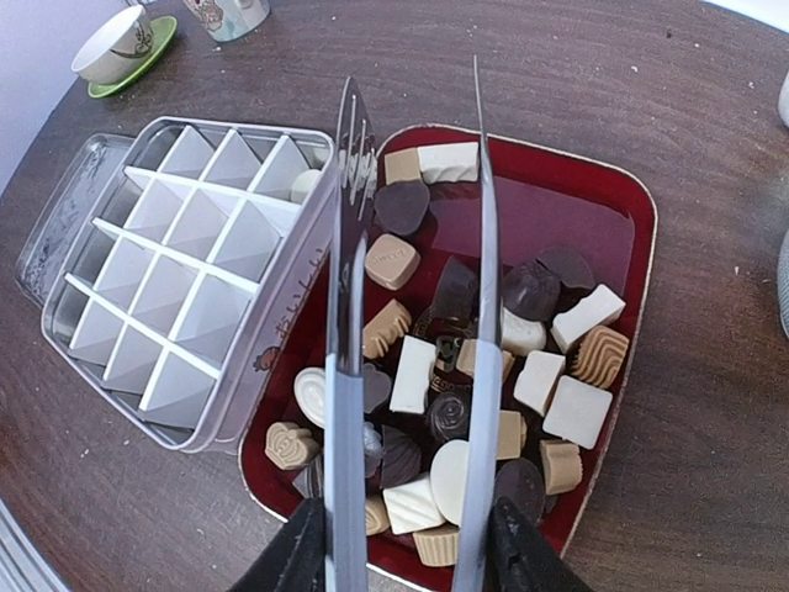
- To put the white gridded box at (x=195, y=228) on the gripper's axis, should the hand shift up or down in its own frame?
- In gripper coordinates, the vertical direction toward the white gridded box at (x=195, y=228) is up.
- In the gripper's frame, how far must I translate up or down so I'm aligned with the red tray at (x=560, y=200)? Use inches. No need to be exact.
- The gripper's vertical error to the red tray at (x=560, y=200), expressed in its own frame, is 2 inches up.
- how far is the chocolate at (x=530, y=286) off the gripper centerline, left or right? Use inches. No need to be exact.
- The lateral shift required before the jaws line up with the chocolate at (x=530, y=286) is 2 inches to the right.
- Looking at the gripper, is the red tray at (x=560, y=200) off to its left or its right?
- To reach the red tray at (x=560, y=200), the hand has to go right.
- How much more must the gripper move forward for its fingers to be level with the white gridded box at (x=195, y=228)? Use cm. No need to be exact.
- The forward offset of the white gridded box at (x=195, y=228) from the gripper's fingertips along the gripper's pointing direction is 17 centimeters.
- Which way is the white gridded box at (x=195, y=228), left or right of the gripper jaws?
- Aligning the TCP with the white gridded box at (x=195, y=228) requires a shift to the left.
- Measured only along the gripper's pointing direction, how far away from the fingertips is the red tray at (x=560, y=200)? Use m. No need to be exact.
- To be level with the red tray at (x=560, y=200), the gripper must still advance 0.17 meters.
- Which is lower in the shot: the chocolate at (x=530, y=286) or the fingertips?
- In the shot, the fingertips appear lower than the chocolate at (x=530, y=286).
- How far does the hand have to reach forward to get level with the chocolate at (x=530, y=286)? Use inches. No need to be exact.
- Moving straight along its axis, the tool tip reaches the level of the chocolate at (x=530, y=286) after 4 inches.
